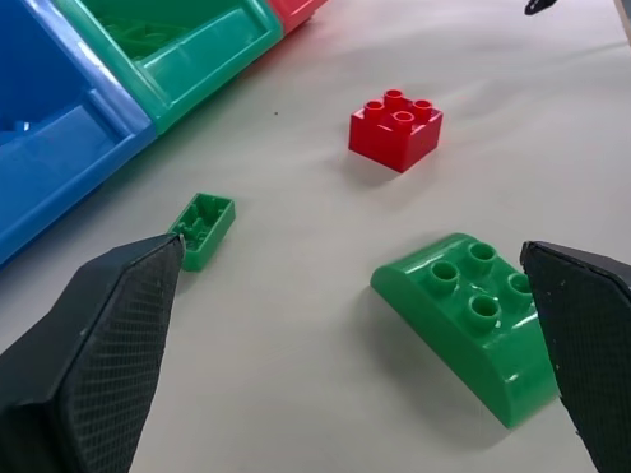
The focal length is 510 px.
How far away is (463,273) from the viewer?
0.512 feet

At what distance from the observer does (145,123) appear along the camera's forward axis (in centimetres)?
19.5

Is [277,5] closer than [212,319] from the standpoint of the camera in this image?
No

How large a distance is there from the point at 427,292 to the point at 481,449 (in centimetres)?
4.5

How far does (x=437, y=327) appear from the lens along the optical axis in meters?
0.151

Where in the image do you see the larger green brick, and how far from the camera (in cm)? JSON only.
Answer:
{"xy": [472, 321], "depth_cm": 13.9}

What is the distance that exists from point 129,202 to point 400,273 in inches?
4.76

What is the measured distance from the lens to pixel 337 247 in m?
0.192

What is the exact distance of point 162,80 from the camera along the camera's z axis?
0.212 meters

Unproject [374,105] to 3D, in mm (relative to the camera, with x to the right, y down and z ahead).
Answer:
(27, -62, 235)

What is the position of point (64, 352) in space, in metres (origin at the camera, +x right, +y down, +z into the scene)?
(-0.031, 0.014, 0.061)

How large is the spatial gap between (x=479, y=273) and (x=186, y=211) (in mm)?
106

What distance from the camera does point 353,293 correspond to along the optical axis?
0.175 meters

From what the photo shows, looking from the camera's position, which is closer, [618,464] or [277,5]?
[618,464]

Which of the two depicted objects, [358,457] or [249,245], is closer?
[358,457]

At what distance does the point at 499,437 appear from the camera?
13.5 centimetres

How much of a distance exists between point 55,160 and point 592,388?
16.6 cm

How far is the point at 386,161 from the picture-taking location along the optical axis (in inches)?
9.15
